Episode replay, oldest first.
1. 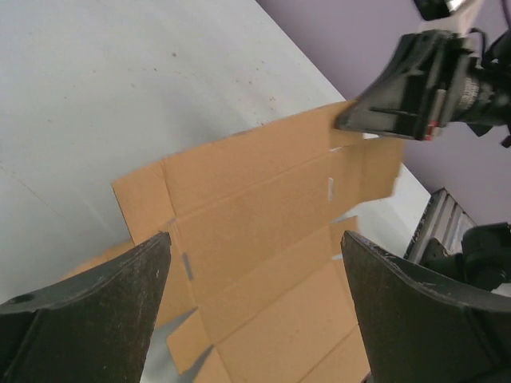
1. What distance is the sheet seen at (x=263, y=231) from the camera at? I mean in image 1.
about 12.0 in
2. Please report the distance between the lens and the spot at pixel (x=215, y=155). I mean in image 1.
about 9.6 in
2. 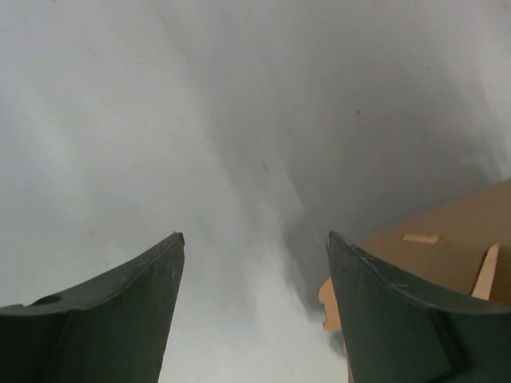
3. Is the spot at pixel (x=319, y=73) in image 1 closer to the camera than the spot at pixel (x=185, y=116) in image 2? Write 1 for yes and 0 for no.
0
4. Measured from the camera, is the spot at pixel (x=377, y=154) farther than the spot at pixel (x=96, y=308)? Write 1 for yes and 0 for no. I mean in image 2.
1
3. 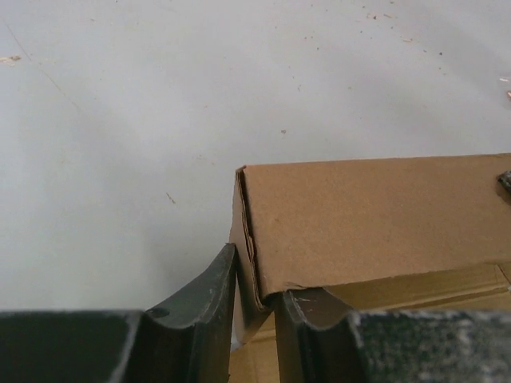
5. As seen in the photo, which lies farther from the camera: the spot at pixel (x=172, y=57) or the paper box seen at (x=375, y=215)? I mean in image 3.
the spot at pixel (x=172, y=57)
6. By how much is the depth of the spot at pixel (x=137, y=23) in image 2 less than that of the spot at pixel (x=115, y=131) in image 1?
5.4 in
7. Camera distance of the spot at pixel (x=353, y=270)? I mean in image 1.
about 5.2 in
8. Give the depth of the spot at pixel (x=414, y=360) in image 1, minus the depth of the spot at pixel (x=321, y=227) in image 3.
-0.9 in
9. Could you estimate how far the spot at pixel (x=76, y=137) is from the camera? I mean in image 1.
about 14.0 in
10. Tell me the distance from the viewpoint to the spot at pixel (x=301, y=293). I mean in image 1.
about 14.9 in
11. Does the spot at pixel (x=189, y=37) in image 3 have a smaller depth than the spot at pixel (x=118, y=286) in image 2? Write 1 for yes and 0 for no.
0
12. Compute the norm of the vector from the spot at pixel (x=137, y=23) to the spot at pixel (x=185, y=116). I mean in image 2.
about 3.3 in
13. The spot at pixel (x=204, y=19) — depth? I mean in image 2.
about 10.3 in
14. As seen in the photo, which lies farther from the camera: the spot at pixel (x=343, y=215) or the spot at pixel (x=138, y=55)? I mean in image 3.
the spot at pixel (x=138, y=55)
